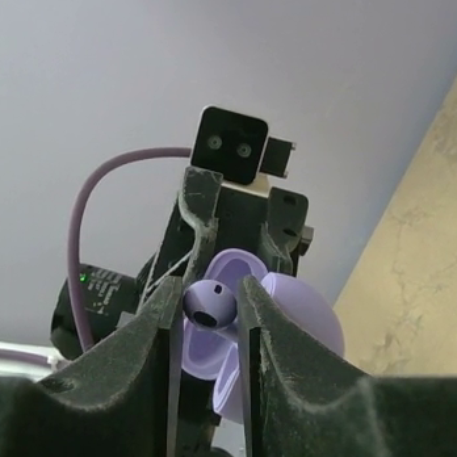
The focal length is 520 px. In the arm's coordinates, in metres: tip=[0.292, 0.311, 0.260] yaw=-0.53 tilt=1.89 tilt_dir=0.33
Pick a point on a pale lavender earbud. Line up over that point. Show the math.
Pale lavender earbud: pixel (210, 307)
Spot straight below the gripper: (215, 289)
Offset right in the picture ≈ -0.005 m
Offset up in the picture ≈ -0.001 m
Picture right, in the arm's axes = (cos(yaw), sin(yaw)) = (cos(-0.53), sin(-0.53)) = (0.863, -0.506)
Picture up, in the arm's axes = (-sin(yaw), cos(yaw)) = (0.506, 0.863)
Move = offset right × picture right + offset up × picture up = -0.005 × (0.863, -0.506) + (-0.001) × (0.506, 0.863) = (-0.005, 0.002) m
Target = tip + move = (0.292, 0.311) + (-0.005, 0.002) = (0.287, 0.313) m
Length of the move = √((-0.005)² + 0.002²) = 0.005 m
Already lined up (within 0.02 m)? 0.005 < 0.02, so yes
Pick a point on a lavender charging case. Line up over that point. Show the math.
Lavender charging case: pixel (210, 351)
Spot straight below the gripper: (215, 289)
Offset right in the picture ≈ -0.024 m
Offset up in the picture ≈ 0.021 m, ignoring height (the point only appears below the landing spot because of the viewpoint)
Picture right, in the arm's axes = (cos(yaw), sin(yaw)) = (cos(-0.53), sin(-0.53)) = (0.863, -0.506)
Picture up, in the arm's axes = (-sin(yaw), cos(yaw)) = (0.506, 0.863)
Move = offset right × picture right + offset up × picture up = -0.024 × (0.863, -0.506) + 0.021 × (0.506, 0.863) = (-0.010, 0.030) m
Target = tip + move = (0.292, 0.311) + (-0.010, 0.030) = (0.282, 0.341) m
Length of the move = √((-0.010)² + 0.030²) = 0.032 m
Already lined up (within 0.02 m)? 0.032 ≥ 0.02, so no
